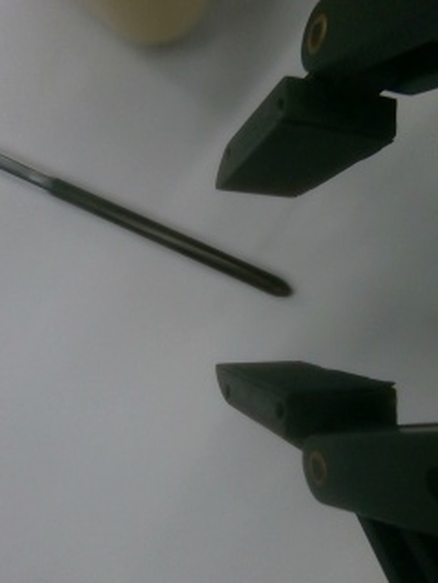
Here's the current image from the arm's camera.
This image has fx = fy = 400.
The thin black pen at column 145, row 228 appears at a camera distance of 15.8 cm.
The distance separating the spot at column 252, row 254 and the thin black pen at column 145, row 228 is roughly 4.4 cm.
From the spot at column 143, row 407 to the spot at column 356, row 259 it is 10.1 cm.
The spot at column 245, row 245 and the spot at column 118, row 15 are 8.6 cm apart.
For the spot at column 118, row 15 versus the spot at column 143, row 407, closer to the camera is the spot at column 118, row 15.
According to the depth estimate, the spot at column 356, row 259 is 14.8 cm from the camera.
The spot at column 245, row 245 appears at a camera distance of 15.3 cm.
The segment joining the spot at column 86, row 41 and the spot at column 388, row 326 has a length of 16.2 cm.
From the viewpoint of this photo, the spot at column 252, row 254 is 15.3 cm away.
